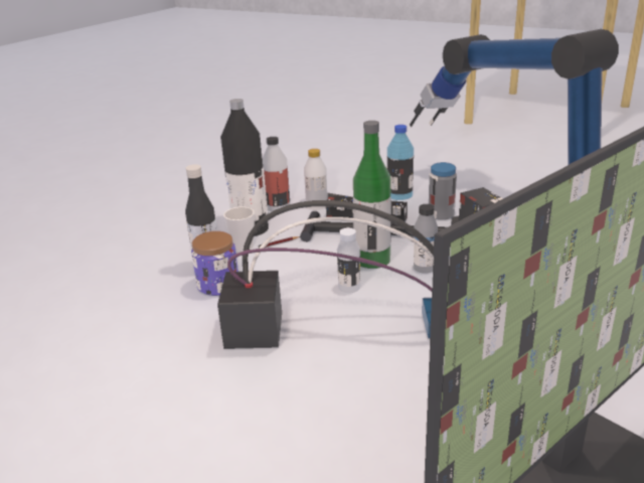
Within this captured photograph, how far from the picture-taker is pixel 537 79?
8.350 ft

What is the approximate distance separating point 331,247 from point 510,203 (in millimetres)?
924

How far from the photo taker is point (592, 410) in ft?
2.715

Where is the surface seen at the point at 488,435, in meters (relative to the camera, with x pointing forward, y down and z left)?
(0.645, 0.190, -0.163)

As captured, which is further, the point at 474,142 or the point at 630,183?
the point at 474,142

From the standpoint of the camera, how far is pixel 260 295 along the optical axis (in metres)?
1.099

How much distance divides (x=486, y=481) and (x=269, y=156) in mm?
1026

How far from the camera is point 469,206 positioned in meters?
1.338

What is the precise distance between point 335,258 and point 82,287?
21.14 inches

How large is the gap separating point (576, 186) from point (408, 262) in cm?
78.3

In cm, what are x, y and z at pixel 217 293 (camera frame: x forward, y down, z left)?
(127.3, 10.2, 20.6)

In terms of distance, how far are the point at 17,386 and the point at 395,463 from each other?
635 mm

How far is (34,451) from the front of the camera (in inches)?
36.69

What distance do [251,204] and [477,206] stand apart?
494mm

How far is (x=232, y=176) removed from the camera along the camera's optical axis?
4.693 ft

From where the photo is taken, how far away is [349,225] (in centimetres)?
147.6

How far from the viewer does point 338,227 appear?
1.480 m

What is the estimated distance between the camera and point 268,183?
1579 millimetres

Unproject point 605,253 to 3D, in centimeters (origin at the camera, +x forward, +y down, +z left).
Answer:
(68.6, 1.2, -29.3)
